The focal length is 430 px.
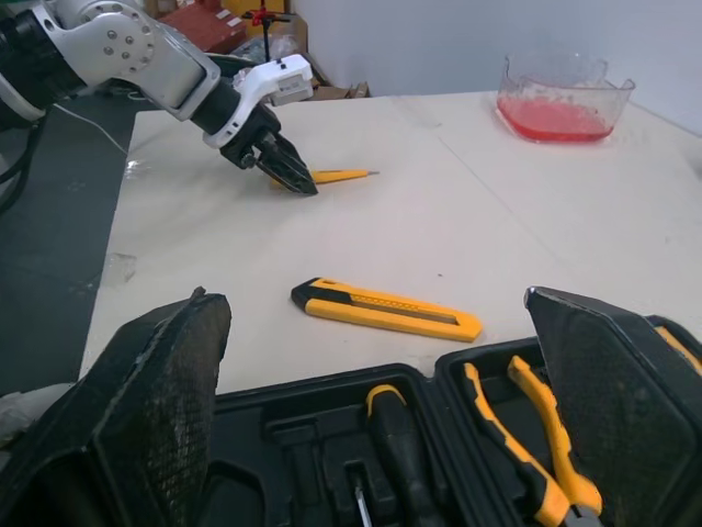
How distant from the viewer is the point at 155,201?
0.42 meters

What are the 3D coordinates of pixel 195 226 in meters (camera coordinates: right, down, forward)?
(-0.143, -0.033, 0.396)

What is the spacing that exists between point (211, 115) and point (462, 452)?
0.33 metres

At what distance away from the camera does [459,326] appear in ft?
1.00

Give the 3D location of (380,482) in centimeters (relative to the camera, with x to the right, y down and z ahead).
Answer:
(1.5, 11.1, 21.6)

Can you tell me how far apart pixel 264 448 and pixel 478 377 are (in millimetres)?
129

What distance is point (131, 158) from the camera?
0.49m

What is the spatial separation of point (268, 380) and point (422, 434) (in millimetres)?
102

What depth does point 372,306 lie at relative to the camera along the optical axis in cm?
31.6

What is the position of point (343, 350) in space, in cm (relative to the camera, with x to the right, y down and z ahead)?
(-0.5, 6.0, 29.4)

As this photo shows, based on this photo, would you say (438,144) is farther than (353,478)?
Yes

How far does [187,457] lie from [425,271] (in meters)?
0.30

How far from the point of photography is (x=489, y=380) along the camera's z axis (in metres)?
0.27

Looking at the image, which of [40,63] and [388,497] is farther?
[40,63]

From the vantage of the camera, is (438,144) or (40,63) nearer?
(40,63)

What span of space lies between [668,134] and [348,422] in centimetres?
64.9

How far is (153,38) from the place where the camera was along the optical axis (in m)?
0.33

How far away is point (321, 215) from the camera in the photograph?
417mm

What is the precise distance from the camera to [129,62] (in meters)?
0.33

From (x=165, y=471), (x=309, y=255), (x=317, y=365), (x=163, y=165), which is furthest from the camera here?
(x=163, y=165)

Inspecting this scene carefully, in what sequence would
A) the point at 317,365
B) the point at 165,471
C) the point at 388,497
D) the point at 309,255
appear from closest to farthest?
1. the point at 165,471
2. the point at 388,497
3. the point at 317,365
4. the point at 309,255

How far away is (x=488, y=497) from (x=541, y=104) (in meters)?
0.54

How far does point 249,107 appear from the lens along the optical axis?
0.39m
